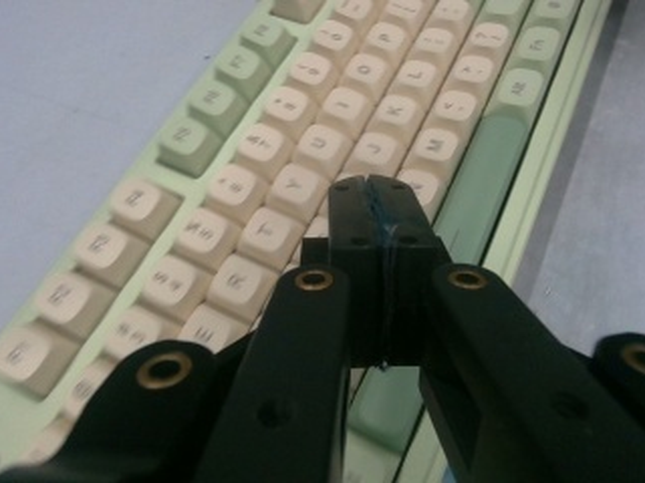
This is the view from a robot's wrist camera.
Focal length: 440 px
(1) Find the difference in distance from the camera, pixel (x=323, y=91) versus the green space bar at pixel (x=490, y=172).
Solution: 25 millimetres
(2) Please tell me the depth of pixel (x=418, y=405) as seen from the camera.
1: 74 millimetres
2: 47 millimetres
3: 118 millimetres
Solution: 3
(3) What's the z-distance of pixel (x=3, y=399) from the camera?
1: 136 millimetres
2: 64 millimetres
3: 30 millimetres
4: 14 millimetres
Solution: 1
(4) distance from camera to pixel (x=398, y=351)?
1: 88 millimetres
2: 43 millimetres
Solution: 1
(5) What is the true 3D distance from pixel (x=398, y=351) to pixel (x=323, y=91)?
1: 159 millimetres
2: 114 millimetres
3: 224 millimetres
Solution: 2
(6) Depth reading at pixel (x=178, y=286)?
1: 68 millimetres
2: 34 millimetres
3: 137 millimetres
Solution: 3
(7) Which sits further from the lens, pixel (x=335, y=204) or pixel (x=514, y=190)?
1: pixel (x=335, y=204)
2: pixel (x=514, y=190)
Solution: 2
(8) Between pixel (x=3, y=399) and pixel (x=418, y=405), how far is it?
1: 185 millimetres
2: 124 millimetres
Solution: 2
